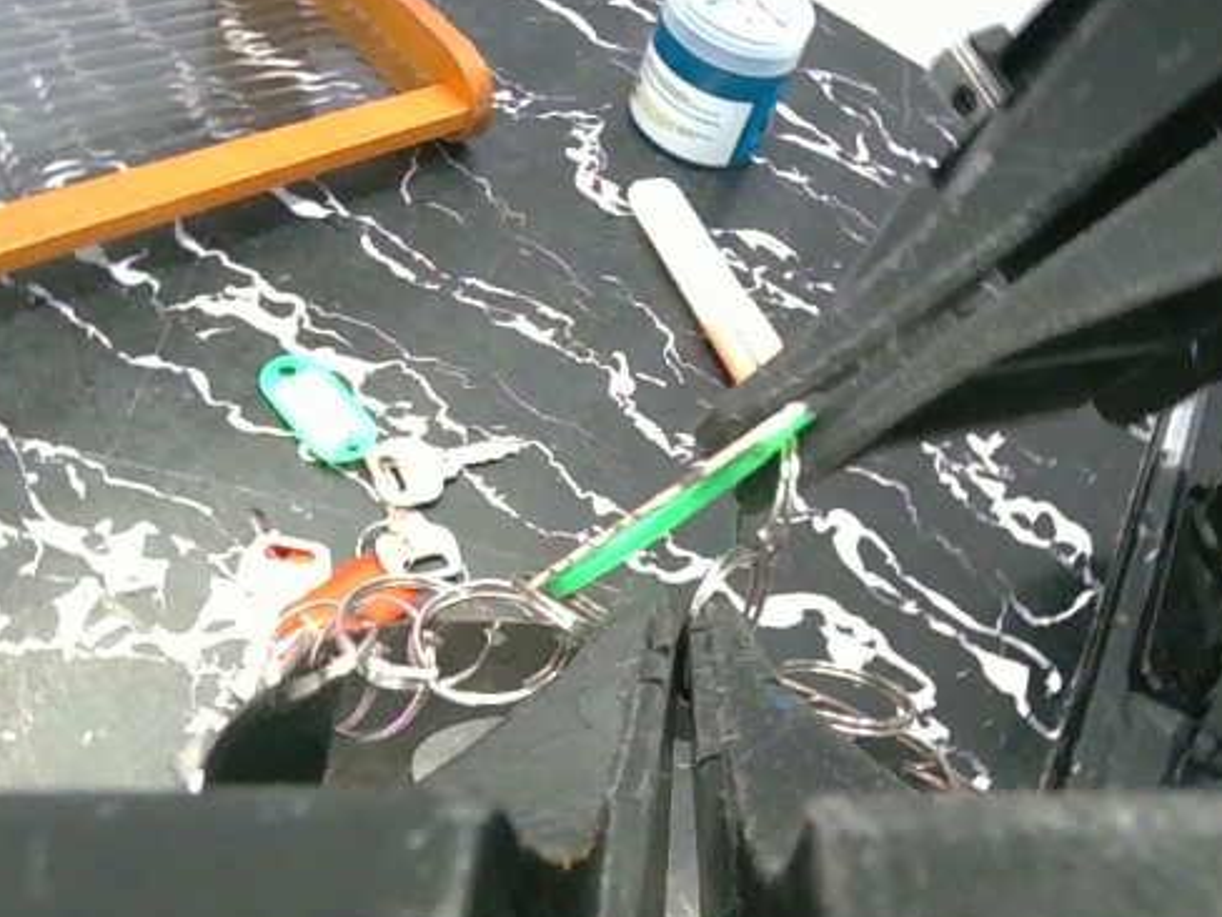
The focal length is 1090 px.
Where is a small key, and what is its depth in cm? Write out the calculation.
Position in the image: (416, 544)
Endpoints: (377, 539), (457, 546)
Span in pixels = sqrt((457 - 377)^2 + (546 - 539)^2) = 80 px
Actual span: about 2.4 cm
Depth = focal length * actual span / span in pixels = 1090 * 2.4 / 80 = 32.7 cm
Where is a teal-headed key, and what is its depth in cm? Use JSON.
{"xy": [314, 399], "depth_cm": 35.2}
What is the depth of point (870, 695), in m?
0.36
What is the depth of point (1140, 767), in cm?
38.3
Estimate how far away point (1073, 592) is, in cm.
41.9
